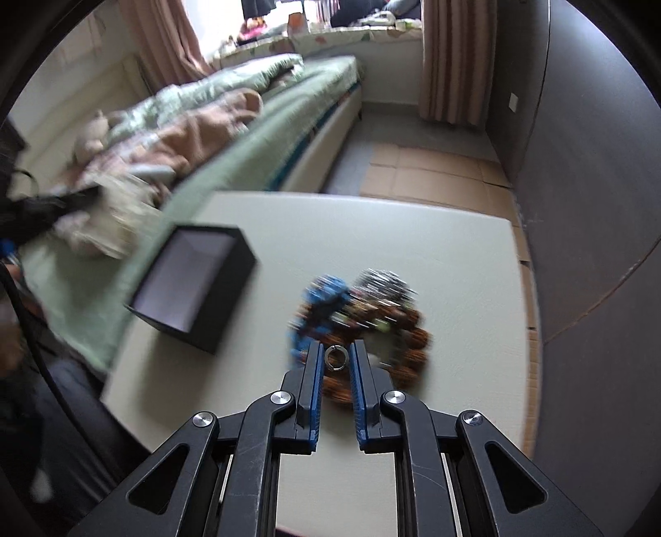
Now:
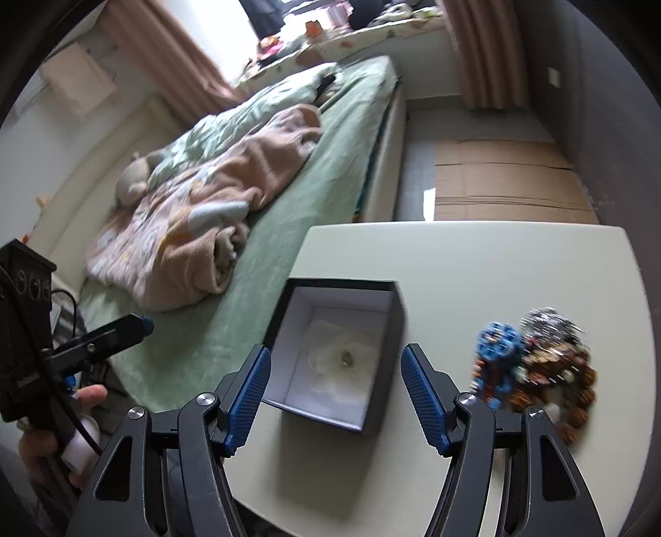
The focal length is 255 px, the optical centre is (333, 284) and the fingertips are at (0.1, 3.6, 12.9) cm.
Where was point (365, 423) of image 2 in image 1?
[193, 329]
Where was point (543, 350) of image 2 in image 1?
[365, 301]
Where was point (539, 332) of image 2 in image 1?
[367, 287]
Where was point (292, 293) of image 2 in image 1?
[175, 236]
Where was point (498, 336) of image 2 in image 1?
[324, 285]
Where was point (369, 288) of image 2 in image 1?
[221, 233]
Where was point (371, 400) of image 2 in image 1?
[199, 313]
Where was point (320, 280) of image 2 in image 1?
[193, 227]
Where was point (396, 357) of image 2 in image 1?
[240, 295]
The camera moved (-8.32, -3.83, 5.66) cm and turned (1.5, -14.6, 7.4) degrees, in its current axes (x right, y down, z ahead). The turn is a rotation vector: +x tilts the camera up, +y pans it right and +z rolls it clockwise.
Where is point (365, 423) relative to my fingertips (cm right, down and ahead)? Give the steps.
In image 1: (193, 329)
Lens distortion: too large to triangulate
Depth ~ 15.1 cm
Right of the camera ~ 2.1 cm
Down from the camera ~ 9.2 cm
From the fingertips = (right, down, depth) - fingertips = (2.1, 9.2, 15.1) - (0.1, 3.6, 12.9) = (2.0, 5.6, 2.2) cm
Is that point where the fingertips would close? no
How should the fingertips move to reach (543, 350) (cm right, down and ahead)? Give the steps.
In image 1: (365, 301)
Lens distortion: too large to triangulate
Depth ~ 14.4 cm
Right of the camera ~ 16.4 cm
Down from the camera ~ 5.1 cm
From the fingertips = (right, down, depth) - fingertips = (16.4, 5.1, 14.4) - (0.1, 3.6, 12.9) = (16.3, 1.5, 1.5) cm
Is that point where the fingertips would close? no
